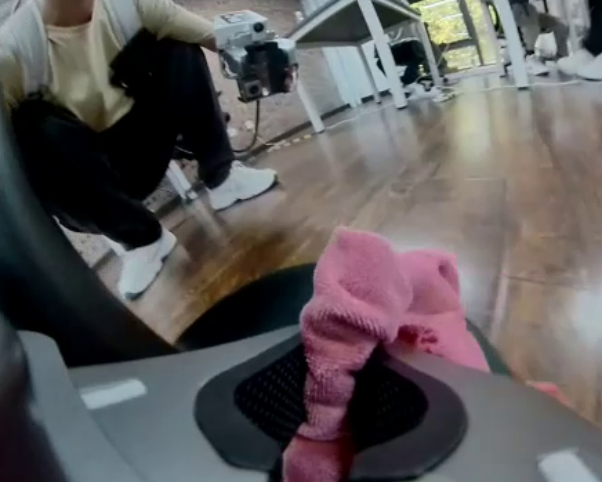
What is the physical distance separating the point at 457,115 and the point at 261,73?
566mm

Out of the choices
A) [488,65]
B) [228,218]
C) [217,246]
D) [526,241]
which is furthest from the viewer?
[488,65]

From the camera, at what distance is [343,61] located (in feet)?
8.271

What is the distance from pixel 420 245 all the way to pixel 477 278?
64 millimetres

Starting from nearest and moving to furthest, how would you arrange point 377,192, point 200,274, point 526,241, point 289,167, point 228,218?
point 526,241, point 377,192, point 200,274, point 228,218, point 289,167

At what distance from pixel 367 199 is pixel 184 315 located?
0.322 metres

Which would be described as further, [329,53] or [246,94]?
[329,53]

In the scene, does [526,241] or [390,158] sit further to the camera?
[390,158]

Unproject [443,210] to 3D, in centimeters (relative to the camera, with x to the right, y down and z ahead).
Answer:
(15.7, -3.2, 19.3)

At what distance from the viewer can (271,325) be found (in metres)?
0.175

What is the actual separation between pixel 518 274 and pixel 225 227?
21.80 inches

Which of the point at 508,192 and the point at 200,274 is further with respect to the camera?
the point at 200,274

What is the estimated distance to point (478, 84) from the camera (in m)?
0.765

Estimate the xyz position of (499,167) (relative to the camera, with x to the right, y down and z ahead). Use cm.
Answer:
(26.4, -9.6, 19.2)

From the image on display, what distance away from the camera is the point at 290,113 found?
2638 millimetres

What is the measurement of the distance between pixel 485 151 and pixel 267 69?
40.3cm

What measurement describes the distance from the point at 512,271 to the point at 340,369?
0.141m

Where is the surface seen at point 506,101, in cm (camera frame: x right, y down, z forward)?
(63.1, -43.7, 37.2)

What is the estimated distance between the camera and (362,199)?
0.994 feet

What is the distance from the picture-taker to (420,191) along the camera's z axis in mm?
244

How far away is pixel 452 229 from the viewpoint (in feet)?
0.550

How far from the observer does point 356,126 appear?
3.158 ft

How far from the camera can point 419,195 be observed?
238mm
